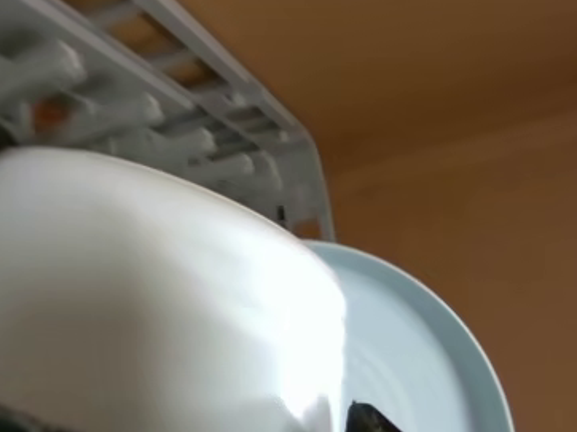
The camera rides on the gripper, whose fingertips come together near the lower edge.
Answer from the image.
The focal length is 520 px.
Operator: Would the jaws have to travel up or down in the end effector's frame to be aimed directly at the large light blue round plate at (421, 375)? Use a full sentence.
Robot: In the gripper's own frame, the vertical direction toward the large light blue round plate at (421, 375) is down.
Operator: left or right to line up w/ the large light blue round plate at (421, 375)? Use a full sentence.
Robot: To grasp the large light blue round plate, the jaws have to slide right.
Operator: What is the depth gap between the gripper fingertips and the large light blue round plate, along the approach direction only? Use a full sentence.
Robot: The fingertips would come level with the large light blue round plate after a forward move of 12.2 centimeters.
